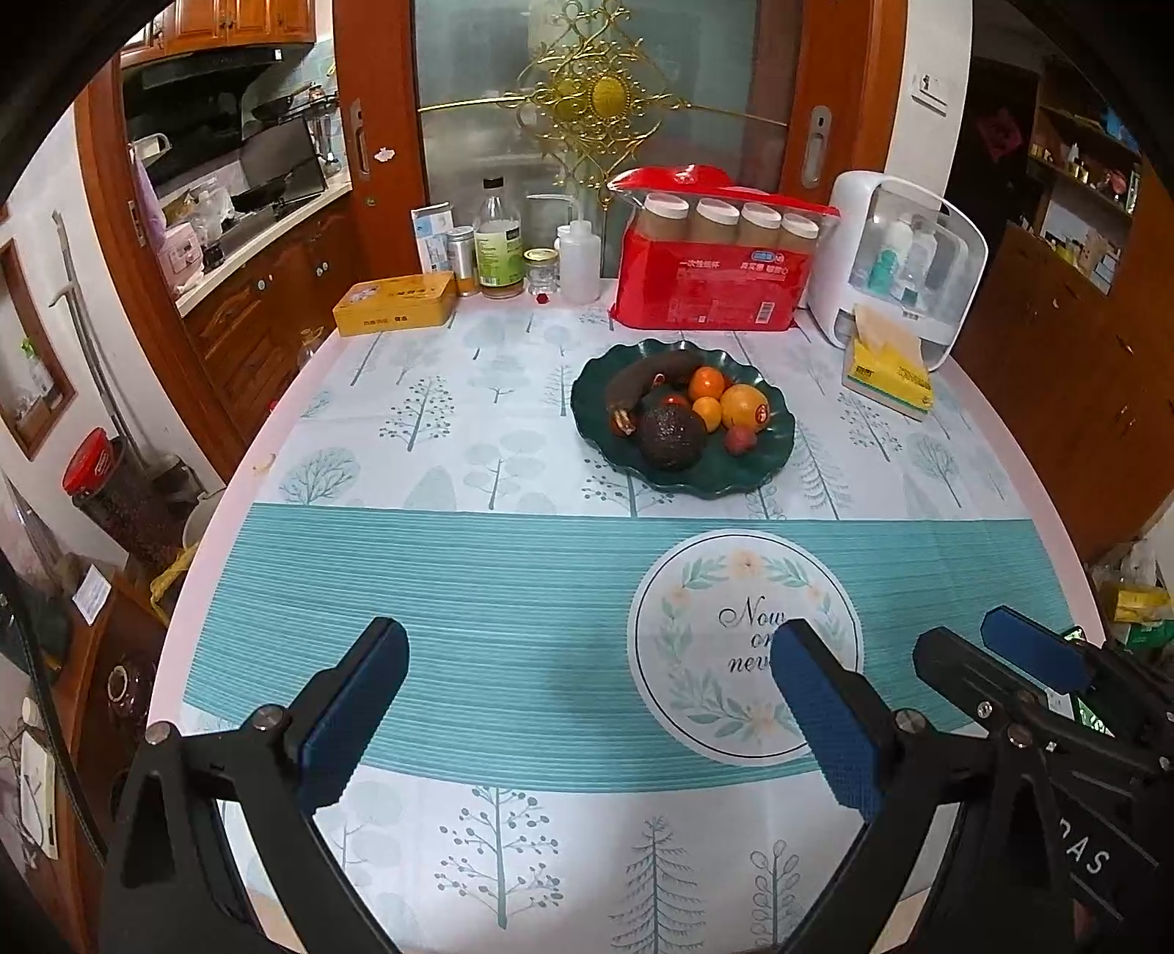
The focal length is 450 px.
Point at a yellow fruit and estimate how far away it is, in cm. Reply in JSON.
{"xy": [743, 405], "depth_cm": 43.3}
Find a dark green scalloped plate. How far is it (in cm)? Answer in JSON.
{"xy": [719, 475], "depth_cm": 42.7}
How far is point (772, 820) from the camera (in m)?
0.23
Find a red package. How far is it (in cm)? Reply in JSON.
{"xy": [674, 286], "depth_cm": 53.7}
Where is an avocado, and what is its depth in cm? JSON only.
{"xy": [670, 435], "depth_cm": 39.0}
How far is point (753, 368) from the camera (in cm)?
50.5
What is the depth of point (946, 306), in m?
0.49
